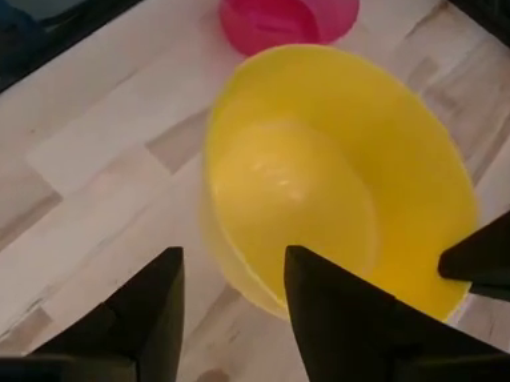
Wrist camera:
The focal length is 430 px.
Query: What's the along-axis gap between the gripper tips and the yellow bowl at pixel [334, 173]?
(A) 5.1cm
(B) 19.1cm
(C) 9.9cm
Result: (C) 9.9cm
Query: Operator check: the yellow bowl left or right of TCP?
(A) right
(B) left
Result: (A) right
